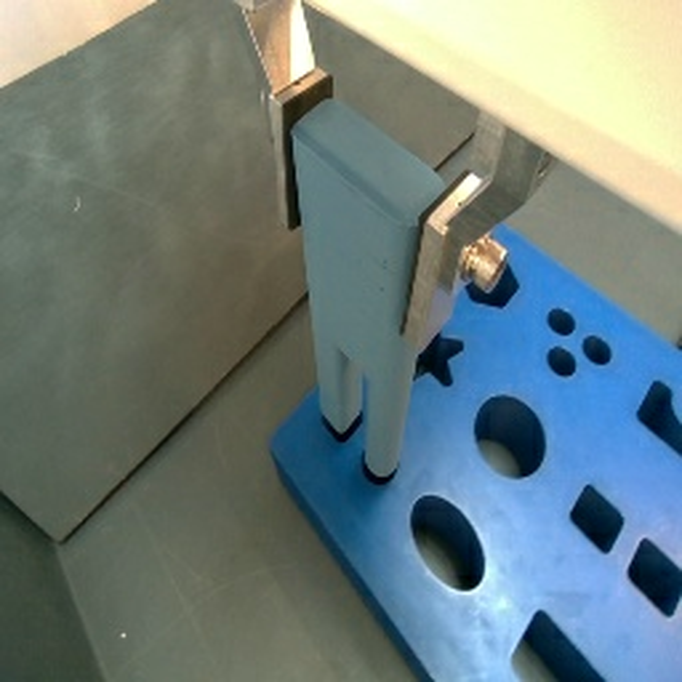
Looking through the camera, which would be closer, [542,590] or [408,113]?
[542,590]

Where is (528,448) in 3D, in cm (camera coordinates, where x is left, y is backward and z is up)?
(-13.3, -28.2, -5.4)

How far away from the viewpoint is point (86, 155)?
28.4cm

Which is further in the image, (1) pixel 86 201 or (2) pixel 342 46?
(2) pixel 342 46

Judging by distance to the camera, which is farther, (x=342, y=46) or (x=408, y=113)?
(x=408, y=113)

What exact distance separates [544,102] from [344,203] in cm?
6.9

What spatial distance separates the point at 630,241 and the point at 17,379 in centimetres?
51.1

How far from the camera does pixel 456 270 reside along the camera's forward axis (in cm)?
11.1

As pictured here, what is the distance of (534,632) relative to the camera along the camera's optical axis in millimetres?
235

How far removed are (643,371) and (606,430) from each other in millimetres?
47

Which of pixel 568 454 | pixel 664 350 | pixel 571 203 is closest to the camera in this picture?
pixel 568 454

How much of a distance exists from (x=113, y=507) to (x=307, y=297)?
0.204 meters

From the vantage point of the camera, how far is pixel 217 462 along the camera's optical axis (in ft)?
1.049

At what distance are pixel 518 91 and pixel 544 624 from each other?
23.0 cm

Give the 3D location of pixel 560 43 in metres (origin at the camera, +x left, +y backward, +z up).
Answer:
(-0.034, -0.061, 0.033)

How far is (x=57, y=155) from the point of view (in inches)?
10.84

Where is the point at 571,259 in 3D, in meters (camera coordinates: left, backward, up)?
(-0.221, -0.384, 0.059)

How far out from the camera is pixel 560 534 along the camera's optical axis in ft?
0.762

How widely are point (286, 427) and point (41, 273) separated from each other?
0.181 m

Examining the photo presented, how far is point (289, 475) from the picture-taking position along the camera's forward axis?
260mm

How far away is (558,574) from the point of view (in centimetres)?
22.3

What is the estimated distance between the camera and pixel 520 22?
0.063 m

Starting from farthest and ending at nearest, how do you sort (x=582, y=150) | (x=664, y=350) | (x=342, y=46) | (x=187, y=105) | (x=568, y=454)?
(x=342, y=46)
(x=187, y=105)
(x=664, y=350)
(x=568, y=454)
(x=582, y=150)
